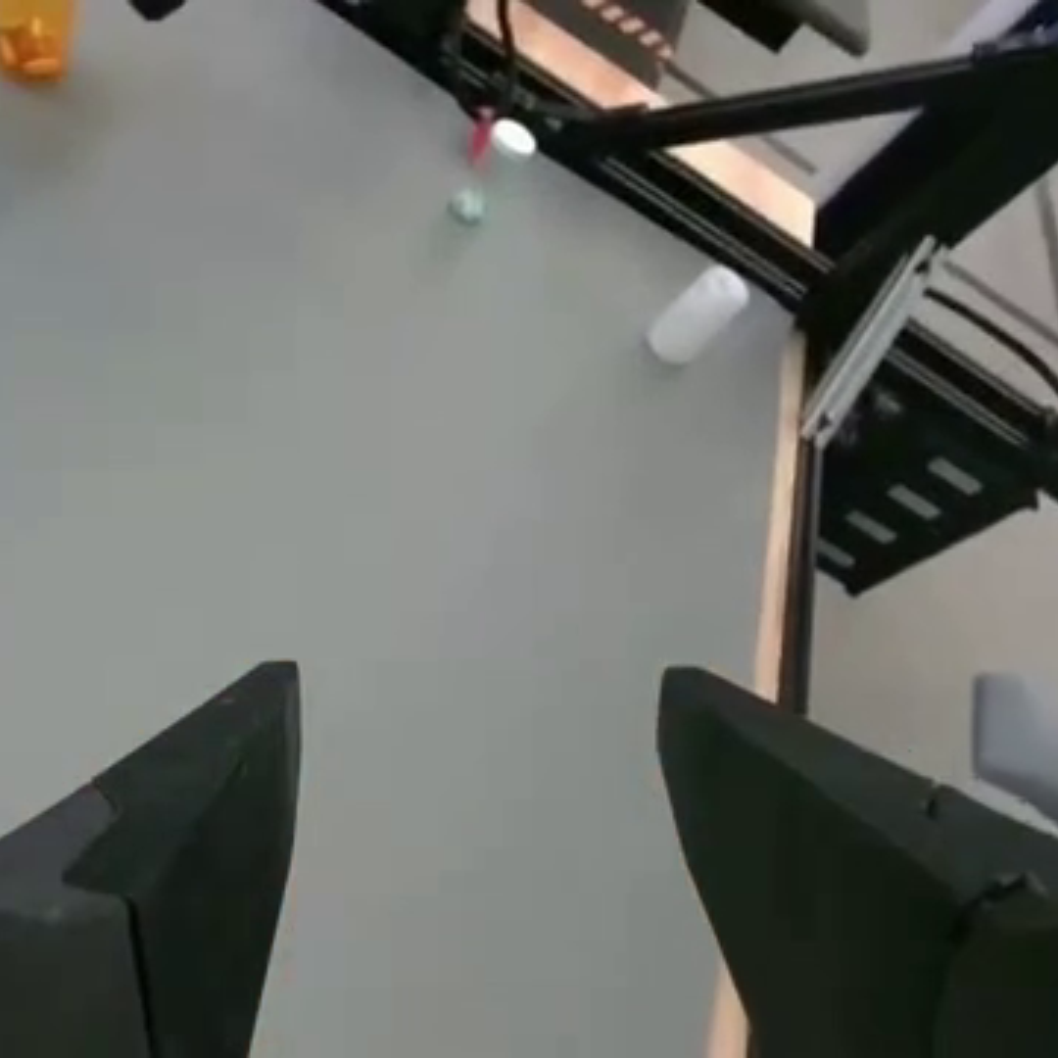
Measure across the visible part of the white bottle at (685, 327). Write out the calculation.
Physical span: about 6.6 cm
Edges: (656, 357), (735, 278)
Apparent span = sqrt((735 - 656)^2 + (357 - 278)^2) = 112 px
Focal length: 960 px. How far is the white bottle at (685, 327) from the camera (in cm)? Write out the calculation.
Distance = focal length * physical span / apparent span = 960 * 6.6 / 112 = 56.6 cm
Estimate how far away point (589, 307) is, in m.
0.599
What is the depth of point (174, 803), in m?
0.072
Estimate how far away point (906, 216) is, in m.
0.614
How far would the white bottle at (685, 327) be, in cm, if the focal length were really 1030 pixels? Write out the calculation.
Distance = focal length * physical span / apparent span = 1030 * 6.6 / 112 = 60.7 cm
